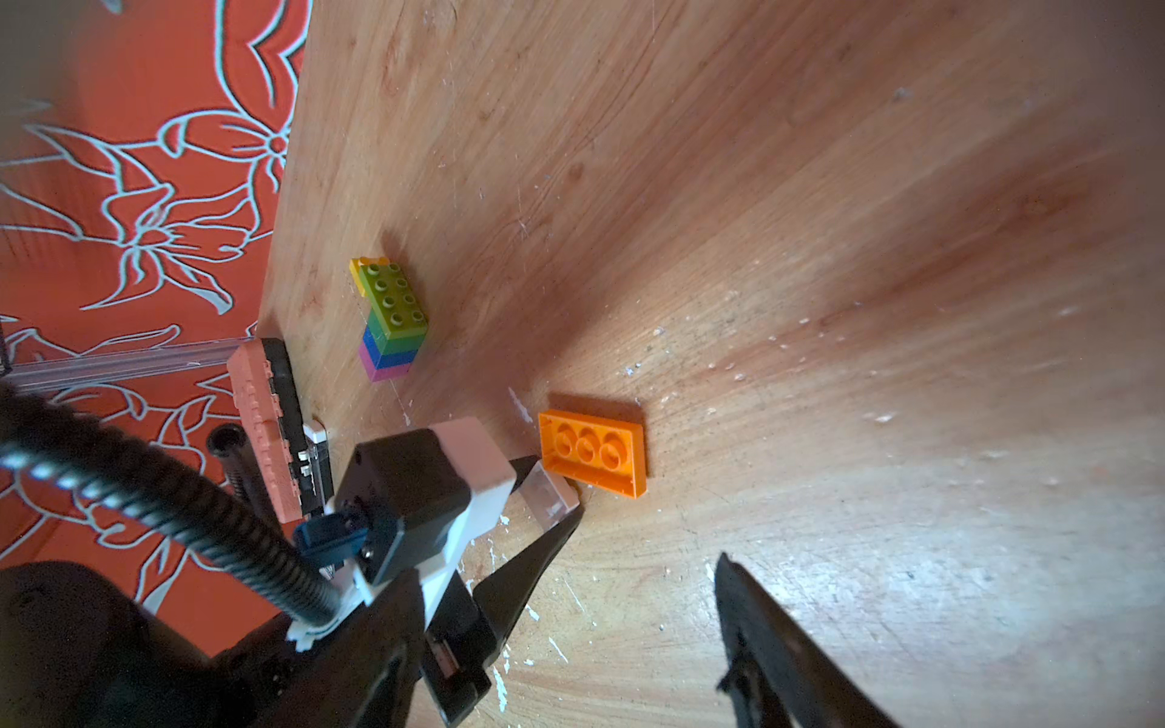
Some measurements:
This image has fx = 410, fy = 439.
**How wide is the orange lego brick @ (x=592, y=448), so I know how far to open the claw in cm? Just the number.**
3.5

